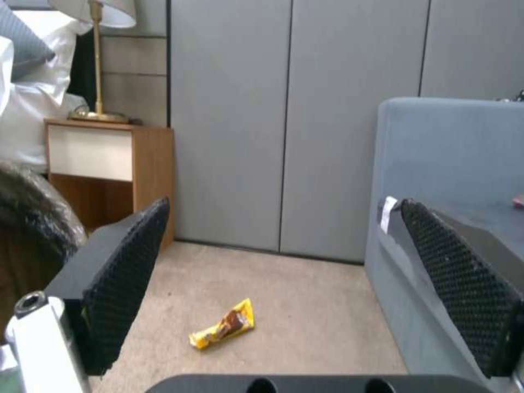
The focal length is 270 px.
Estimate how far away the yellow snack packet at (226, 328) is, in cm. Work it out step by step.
Actual size: about 18.9 cm
Edges: (196, 348), (253, 311)
Size in pixels = sqrt((253 - 196)^2 + (348 - 311)^2) = 68 px
Distance from the camera = focal length * actual size / size in pixels = 270 * 18.9 / 68 = 75.0 cm
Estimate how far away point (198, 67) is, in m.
1.245
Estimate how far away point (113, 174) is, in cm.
103.9
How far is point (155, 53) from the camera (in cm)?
127.0
